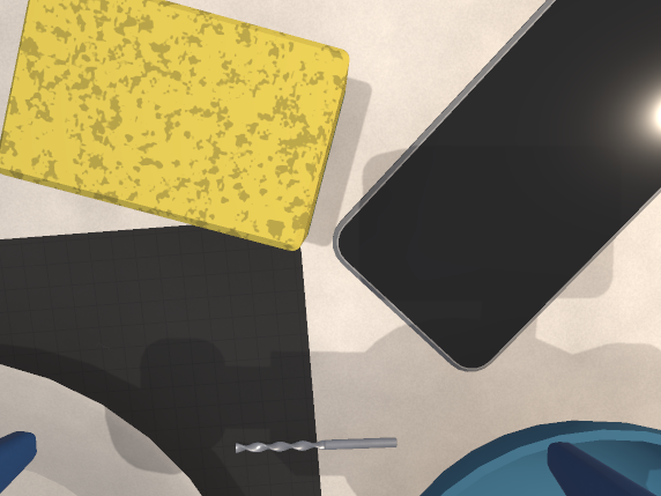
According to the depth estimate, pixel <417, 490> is 0.17 meters from the camera.
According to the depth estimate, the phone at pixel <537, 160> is 0.15 meters from the camera.
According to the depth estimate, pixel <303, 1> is 0.15 meters from the camera.
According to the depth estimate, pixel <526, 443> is 0.13 meters from the camera.
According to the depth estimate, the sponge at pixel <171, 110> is 0.12 meters from the camera.
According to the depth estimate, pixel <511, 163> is 0.15 meters from the camera.
